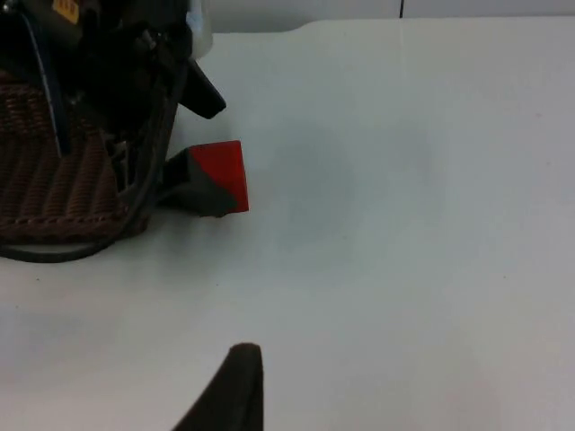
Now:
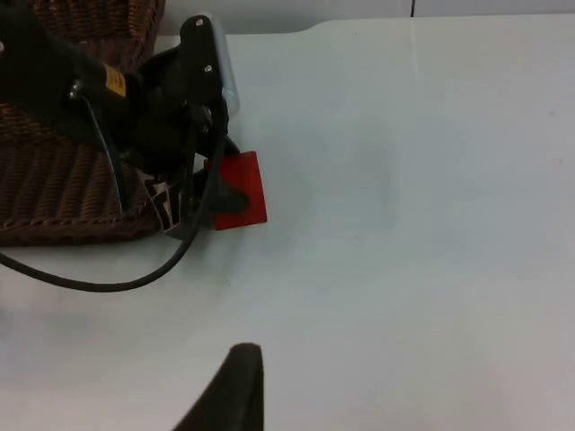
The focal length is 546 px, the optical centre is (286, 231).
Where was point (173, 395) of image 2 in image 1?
[160, 395]
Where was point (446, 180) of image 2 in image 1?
[435, 179]
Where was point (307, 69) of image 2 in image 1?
[297, 68]
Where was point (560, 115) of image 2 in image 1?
[547, 115]
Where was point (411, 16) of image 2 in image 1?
[401, 16]
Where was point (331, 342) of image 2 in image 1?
[320, 341]
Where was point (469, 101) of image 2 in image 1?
[457, 101]
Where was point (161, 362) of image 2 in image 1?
[147, 362]
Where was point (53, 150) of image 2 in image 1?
[39, 148]
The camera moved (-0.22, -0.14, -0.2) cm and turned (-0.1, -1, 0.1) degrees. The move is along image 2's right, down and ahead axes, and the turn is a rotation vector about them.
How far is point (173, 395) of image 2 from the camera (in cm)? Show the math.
In image 1: (160, 395)
Lens distortion: small
Corrected for the turn = (160, 395) rotated by (0.1, 1, -0.1) degrees = (170, 394)
Shift in x = 170 - 173 = -3 px, too small to triangulate
Estimated depth ~ 41.1 cm
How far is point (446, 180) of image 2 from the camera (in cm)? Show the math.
In image 1: (435, 179)
Lens distortion: small
Corrected for the turn = (435, 179) rotated by (0.1, 1, -0.1) degrees = (445, 178)
Shift in y = 178 - 180 = -2 px, too small to triangulate
Estimated depth ~ 52.9 cm
